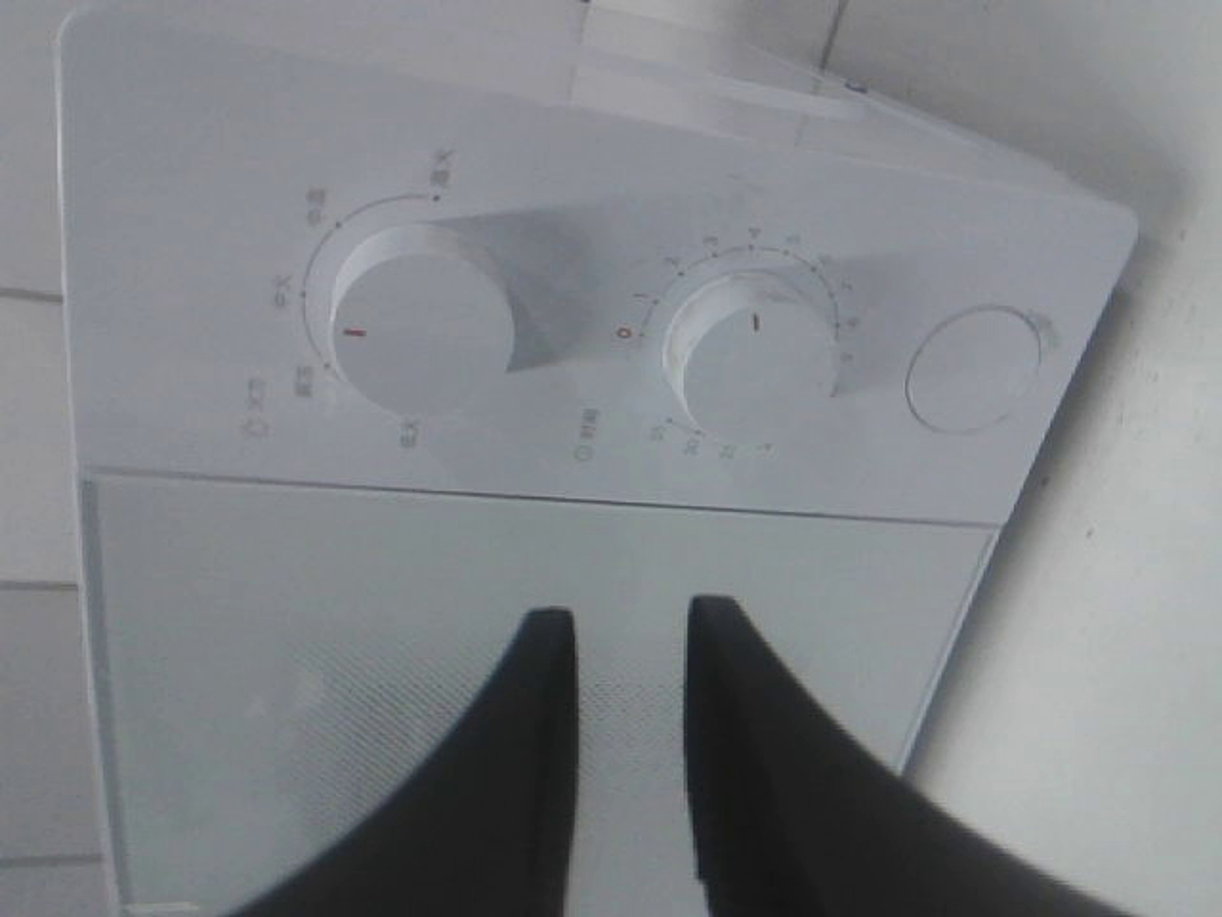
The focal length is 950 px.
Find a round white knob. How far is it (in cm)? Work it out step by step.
Position in the image: (749, 358)
Endpoints: (663, 357), (837, 357)
Apparent size = 837 − 663 = 174 px
Physical size ≈ 3.8 cm
Depth = focal length × physical size ÷ apparent size = 950 × 3.8 ÷ 174 = 20.7 cm
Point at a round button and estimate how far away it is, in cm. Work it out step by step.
Position in the image: (974, 367)
Endpoints: (930, 427), (1017, 311)
Apparent size = √((1017 − 930)² + (427 − 311)²) = 145 px
Physical size ≈ 3.4 cm
Depth = focal length × physical size ÷ apparent size = 950 × 3.4 ÷ 145 = 22.3 cm
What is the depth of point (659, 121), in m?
0.20
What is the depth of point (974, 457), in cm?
24.3
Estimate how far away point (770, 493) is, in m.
0.24
